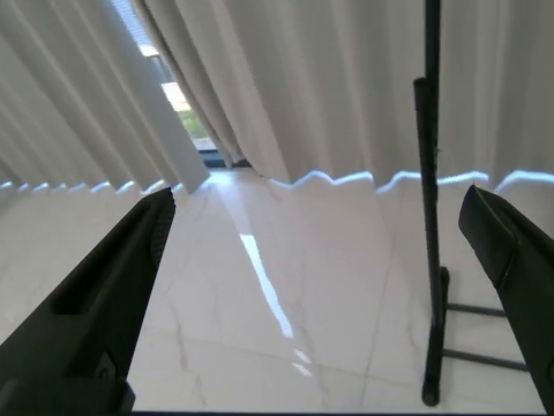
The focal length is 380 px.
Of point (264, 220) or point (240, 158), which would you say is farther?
point (240, 158)

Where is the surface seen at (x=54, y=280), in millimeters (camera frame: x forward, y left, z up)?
(1717, 1010, -329)

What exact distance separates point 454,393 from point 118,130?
5.907ft

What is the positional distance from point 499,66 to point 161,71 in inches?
51.45

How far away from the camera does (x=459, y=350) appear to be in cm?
97.8

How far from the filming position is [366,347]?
106.7 cm

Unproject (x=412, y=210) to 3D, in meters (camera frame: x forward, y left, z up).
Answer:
(1.377, -0.508, -0.011)

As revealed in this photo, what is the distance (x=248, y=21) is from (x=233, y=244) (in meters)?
0.83

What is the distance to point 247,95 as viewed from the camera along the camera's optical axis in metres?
1.48

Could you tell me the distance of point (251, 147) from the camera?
1.72 metres

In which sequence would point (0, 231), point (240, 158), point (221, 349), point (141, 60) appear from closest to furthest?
point (221, 349), point (141, 60), point (240, 158), point (0, 231)

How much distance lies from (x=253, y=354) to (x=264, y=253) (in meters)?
0.40

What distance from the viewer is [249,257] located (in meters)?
1.45

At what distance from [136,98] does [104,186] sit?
763 mm

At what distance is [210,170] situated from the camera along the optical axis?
1981 millimetres

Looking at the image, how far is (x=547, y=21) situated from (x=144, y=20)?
1.32m

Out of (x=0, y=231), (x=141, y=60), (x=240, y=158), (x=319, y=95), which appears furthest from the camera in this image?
(x=0, y=231)

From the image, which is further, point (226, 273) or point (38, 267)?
point (38, 267)

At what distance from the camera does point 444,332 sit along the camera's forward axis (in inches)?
40.17

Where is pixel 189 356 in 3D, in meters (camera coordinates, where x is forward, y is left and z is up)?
(1.216, 0.281, -0.482)

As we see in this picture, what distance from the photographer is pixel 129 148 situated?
1.95 metres

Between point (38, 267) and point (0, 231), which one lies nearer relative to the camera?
point (38, 267)

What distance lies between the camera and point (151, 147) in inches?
73.25
